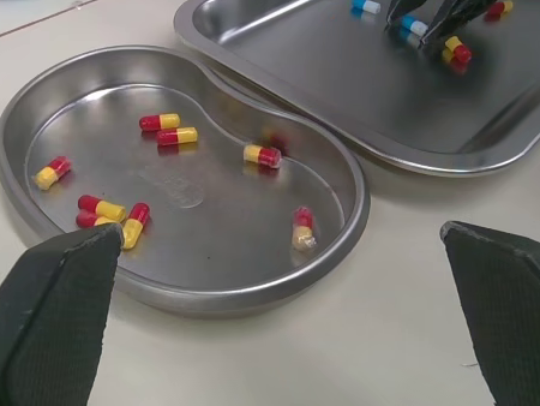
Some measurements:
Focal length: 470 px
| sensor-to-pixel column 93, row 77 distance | 25 cm. |
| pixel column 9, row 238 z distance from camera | 19 cm. |
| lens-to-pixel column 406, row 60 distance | 29 cm. |
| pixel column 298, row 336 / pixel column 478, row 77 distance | 20 cm. |
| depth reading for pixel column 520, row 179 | 22 cm. |
